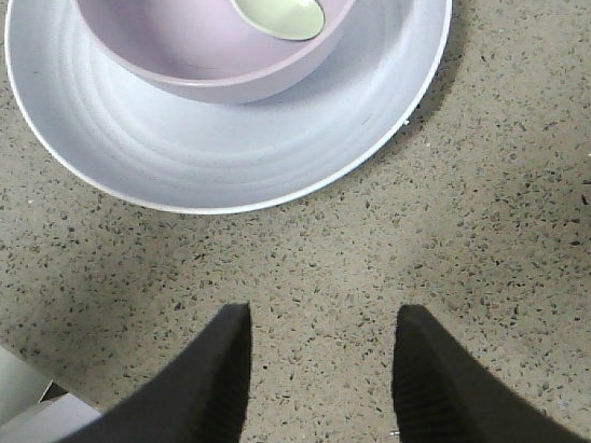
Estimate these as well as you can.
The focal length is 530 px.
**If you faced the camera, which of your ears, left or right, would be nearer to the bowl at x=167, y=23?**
right

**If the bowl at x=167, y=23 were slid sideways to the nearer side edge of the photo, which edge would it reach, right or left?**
left

